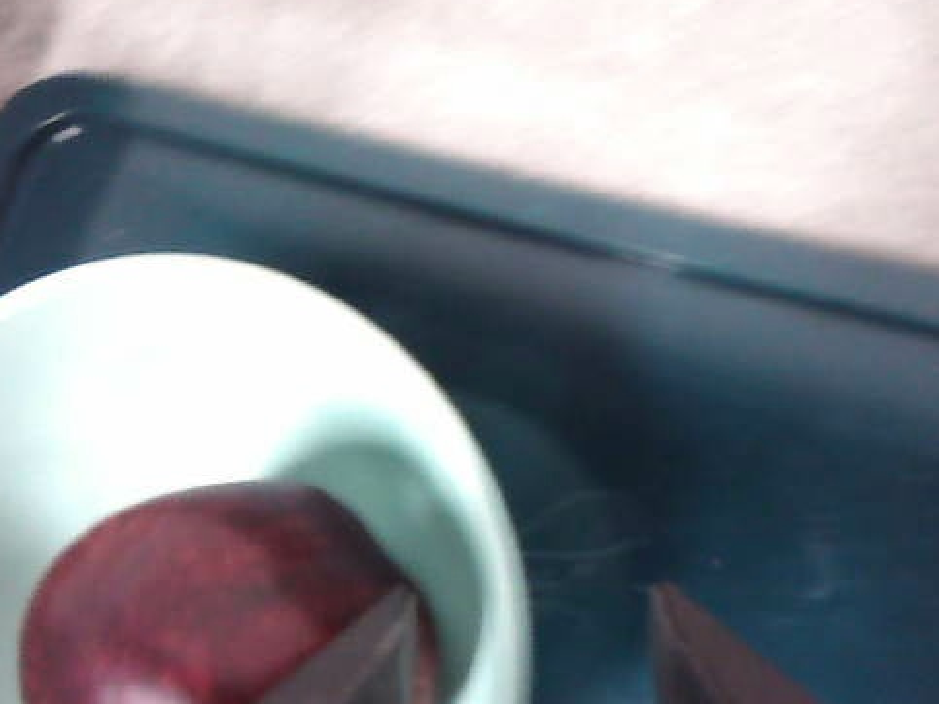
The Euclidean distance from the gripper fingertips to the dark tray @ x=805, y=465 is 0.068 meters.
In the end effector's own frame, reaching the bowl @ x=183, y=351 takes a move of 0.064 meters left, 0.023 meters up and 0.050 meters forward.
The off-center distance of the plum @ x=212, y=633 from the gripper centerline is 0.045 meters left.
